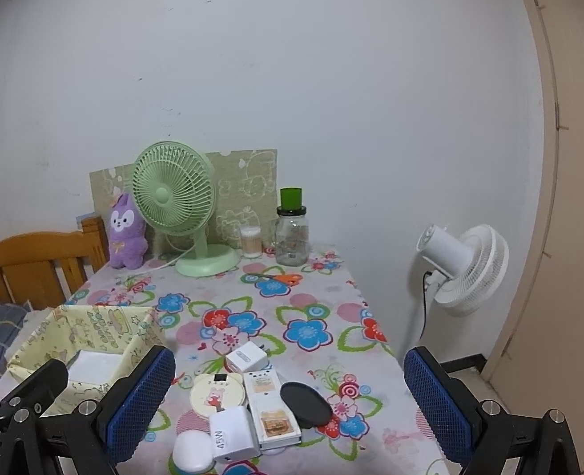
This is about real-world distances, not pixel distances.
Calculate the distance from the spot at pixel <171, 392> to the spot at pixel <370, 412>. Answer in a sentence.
The spot at pixel <171, 392> and the spot at pixel <370, 412> are 0.265 m apart.
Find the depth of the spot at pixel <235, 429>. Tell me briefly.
The spot at pixel <235, 429> sits 0.226 m from the camera.
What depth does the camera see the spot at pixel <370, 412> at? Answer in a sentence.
The range from the camera to the spot at pixel <370, 412> is 0.276 m.
